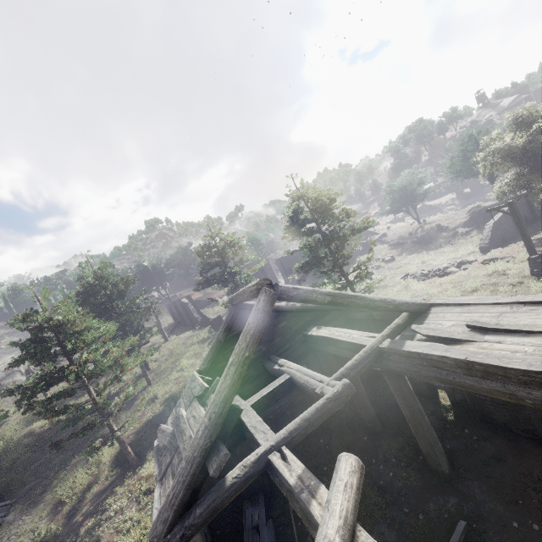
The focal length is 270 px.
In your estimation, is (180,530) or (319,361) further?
(319,361)

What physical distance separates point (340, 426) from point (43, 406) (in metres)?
12.6

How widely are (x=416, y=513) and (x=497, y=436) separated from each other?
3602 millimetres

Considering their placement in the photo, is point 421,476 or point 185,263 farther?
point 185,263

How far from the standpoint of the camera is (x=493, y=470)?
787cm

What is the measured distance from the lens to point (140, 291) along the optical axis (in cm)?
6588

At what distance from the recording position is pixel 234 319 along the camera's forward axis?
10.8 meters

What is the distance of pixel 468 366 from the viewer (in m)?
5.45

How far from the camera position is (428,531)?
688 cm

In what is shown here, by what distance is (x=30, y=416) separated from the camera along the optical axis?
25109 millimetres

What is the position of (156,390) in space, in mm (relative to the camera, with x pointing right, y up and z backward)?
(-8846, -9238, -20891)

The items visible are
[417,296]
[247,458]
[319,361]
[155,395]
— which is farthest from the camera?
[155,395]

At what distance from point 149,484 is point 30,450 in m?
14.3

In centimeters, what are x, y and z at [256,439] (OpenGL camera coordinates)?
(-34, -392, -629)

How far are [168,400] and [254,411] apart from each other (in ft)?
42.8

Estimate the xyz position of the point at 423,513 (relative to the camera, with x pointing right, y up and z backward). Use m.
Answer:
(4.29, -6.81, -7.61)

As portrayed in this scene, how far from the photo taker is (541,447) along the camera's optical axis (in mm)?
7871

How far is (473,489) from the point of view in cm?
768

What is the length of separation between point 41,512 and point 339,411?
1482cm

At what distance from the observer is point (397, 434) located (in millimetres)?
9914

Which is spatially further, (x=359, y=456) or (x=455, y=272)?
(x=455, y=272)

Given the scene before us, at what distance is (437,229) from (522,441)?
129 ft

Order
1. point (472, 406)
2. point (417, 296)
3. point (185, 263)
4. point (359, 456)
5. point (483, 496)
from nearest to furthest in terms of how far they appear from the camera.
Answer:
point (483, 496)
point (472, 406)
point (359, 456)
point (417, 296)
point (185, 263)
